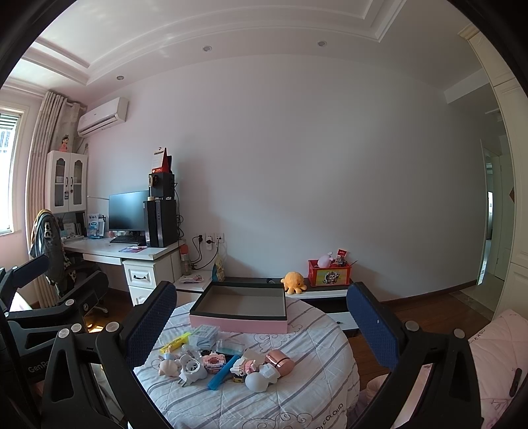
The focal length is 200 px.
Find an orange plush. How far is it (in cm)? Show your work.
Location: (294, 280)
Edge pixels: (288, 272), (298, 293)
Size in pixels = √((298 - 288)² + (293 - 272)²) = 23 px
Real size ≈ 17.5 cm
Distance = focal length · real size / size in pixels = 200 · 17.5 / 23 = 152.2 cm
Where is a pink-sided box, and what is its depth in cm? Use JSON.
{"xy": [235, 307], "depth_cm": 65.6}
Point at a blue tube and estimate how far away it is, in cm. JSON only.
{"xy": [217, 380], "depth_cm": 31.6}
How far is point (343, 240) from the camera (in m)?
1.68
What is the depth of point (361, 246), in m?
1.67
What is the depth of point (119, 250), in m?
1.31
